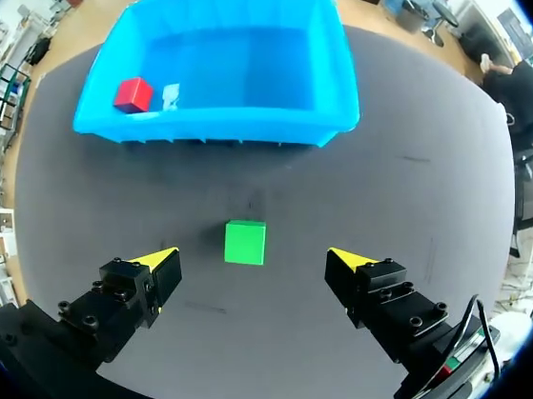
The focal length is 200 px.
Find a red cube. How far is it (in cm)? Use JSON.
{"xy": [133, 93], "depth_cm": 15.5}
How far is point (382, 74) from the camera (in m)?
0.18
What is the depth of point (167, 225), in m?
0.17
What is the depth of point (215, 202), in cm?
17.7
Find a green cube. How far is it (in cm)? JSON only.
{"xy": [244, 242], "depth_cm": 14.3}
